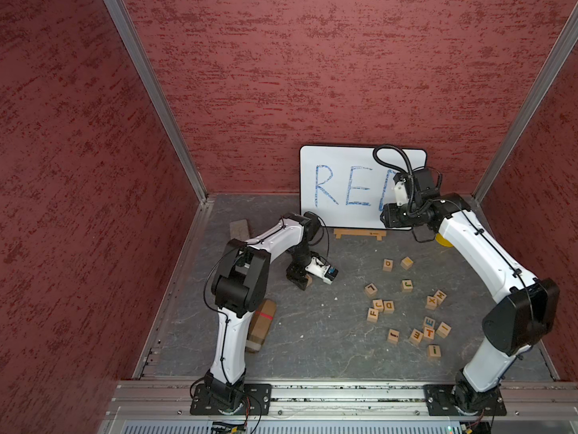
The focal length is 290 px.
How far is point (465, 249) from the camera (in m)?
0.548
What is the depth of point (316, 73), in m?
0.866
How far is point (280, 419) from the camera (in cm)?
73.2
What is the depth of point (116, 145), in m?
0.766
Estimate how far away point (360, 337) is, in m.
0.863
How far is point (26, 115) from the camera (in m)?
0.535
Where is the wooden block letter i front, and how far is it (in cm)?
(433, 350), 81.4 cm
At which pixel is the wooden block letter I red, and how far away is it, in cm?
(393, 336), 84.0 cm
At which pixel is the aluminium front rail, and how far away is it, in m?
(141, 400), 0.786 m
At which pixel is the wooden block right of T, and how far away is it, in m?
(443, 330), 0.850 m
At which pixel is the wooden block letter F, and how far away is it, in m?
(373, 315), 0.880 m
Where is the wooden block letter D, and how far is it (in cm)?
(388, 307), 89.6 cm
